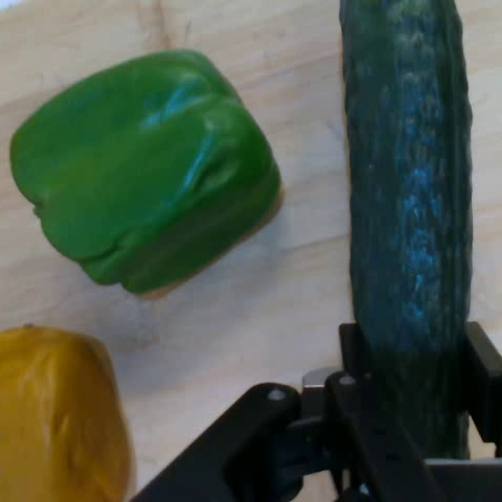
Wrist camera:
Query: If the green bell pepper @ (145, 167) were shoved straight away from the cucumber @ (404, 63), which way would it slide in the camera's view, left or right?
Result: left
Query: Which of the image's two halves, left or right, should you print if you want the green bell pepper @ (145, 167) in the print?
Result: left
